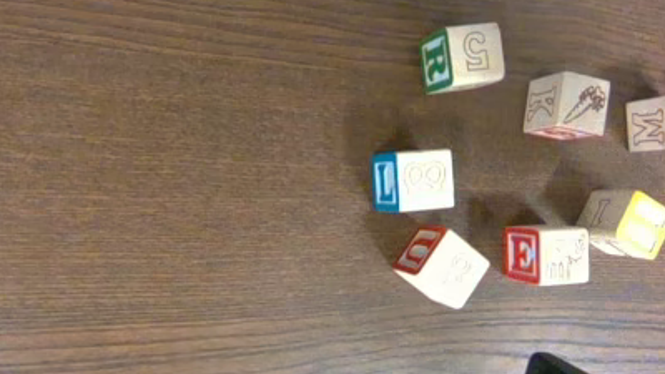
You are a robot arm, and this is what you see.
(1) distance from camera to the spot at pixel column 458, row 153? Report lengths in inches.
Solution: roughly 12.7 in
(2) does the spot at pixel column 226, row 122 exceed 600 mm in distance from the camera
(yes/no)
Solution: no
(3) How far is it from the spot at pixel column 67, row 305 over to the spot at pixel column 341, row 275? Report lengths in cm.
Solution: roughly 14.3 cm
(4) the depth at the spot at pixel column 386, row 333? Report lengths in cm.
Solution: roughly 30.6 cm
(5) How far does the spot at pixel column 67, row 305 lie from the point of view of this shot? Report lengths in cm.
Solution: roughly 25.0 cm
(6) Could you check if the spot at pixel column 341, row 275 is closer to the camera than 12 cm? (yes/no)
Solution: no
